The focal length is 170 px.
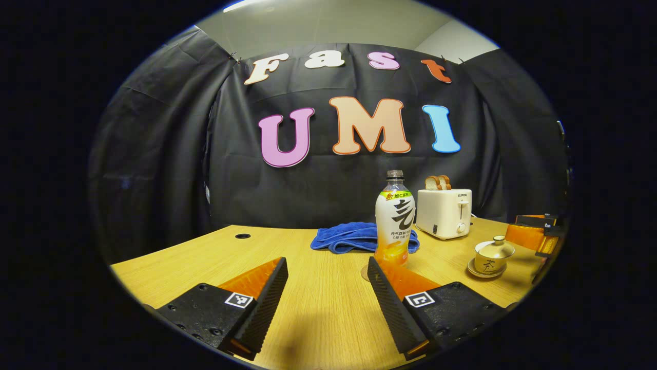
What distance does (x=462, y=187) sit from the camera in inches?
24.00

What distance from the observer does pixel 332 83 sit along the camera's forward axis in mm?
678

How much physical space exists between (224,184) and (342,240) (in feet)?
2.126

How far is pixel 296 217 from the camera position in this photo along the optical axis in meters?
0.692

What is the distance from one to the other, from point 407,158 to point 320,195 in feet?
1.368

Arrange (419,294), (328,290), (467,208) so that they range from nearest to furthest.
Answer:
(419,294)
(328,290)
(467,208)

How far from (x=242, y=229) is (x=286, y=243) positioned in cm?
26.5

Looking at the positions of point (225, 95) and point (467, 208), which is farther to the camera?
point (225, 95)

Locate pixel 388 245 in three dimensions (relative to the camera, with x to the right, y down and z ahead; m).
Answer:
(0.090, 0.101, 0.226)

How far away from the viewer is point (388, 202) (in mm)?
219

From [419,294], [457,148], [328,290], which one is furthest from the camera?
[457,148]

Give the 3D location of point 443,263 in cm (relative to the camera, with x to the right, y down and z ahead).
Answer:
(23.7, 18.1, 24.6)

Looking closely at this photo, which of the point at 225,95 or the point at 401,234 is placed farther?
the point at 225,95

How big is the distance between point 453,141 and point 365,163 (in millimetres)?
488

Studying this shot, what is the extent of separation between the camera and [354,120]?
2.177 ft

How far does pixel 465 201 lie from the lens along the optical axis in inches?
13.50

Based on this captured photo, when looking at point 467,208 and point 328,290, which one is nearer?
point 328,290

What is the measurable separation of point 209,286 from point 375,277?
0.125 metres

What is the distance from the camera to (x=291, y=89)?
706mm

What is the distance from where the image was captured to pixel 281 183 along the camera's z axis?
70.0 centimetres

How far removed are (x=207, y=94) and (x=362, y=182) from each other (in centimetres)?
109.3

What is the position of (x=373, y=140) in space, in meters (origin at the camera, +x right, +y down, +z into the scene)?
(0.189, -0.226, 0.654)

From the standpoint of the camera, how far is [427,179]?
1.588ft
